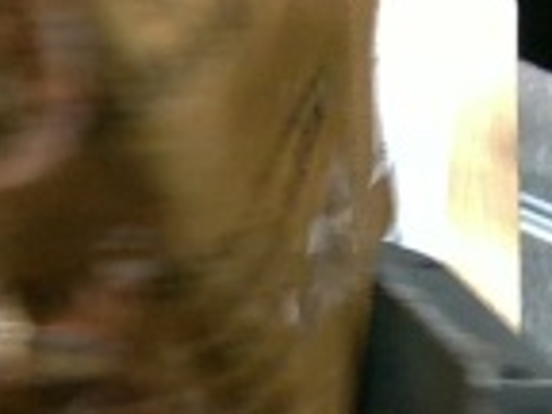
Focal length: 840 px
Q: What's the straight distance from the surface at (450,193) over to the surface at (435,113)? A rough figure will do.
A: 4 cm.
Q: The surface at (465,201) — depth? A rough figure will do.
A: 28 cm.
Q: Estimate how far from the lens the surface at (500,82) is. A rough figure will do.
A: 35 cm.
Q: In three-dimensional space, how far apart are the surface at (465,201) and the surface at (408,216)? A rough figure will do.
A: 3 cm.
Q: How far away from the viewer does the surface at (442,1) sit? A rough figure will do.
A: 37 cm.
